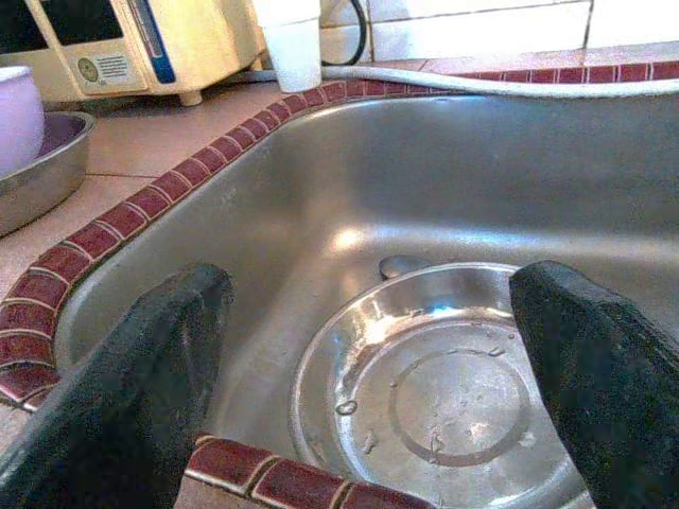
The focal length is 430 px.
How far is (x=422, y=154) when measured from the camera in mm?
364

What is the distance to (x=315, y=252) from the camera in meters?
0.38

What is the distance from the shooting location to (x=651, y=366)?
61 millimetres

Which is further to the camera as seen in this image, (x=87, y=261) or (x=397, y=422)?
(x=397, y=422)

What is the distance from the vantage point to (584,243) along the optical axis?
35.0 centimetres

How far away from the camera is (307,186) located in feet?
1.20

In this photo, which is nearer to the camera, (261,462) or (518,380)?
(261,462)

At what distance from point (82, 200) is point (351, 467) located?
0.677 ft

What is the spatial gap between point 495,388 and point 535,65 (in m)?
0.26

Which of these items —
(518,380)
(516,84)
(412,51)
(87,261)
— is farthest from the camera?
(412,51)

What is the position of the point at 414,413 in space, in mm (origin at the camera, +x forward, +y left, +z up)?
(230, -40, -89)

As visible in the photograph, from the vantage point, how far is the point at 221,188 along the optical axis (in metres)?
0.28

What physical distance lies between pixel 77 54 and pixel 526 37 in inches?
15.08

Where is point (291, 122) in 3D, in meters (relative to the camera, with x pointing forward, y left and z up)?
(0.354, 0.040, 0.105)

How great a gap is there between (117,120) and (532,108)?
348 millimetres

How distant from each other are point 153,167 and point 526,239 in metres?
0.30

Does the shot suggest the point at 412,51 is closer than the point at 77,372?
No

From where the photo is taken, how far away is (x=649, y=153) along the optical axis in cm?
30.2

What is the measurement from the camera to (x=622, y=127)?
0.981ft

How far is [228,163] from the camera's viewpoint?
0.961ft

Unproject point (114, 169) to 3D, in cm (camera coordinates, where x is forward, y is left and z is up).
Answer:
(27.7, 14.7, 5.2)

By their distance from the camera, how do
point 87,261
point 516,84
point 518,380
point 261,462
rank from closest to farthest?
point 261,462 → point 87,261 → point 518,380 → point 516,84

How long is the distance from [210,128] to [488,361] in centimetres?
25.0
